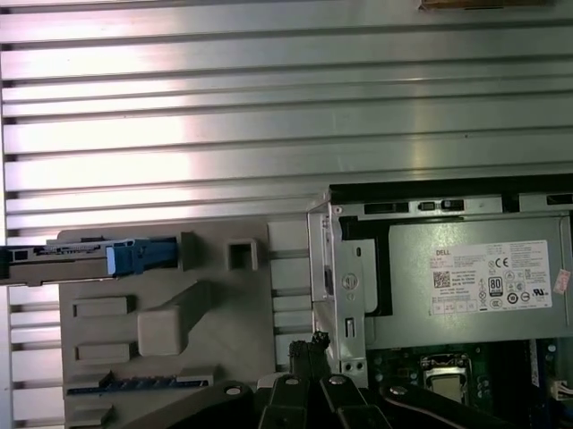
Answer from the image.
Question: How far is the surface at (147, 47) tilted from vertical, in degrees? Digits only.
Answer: 90

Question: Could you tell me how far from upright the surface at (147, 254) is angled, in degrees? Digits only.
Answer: 2

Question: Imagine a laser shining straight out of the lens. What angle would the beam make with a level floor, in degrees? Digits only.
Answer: 87

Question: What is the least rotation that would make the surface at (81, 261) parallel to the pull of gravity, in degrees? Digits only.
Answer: 85

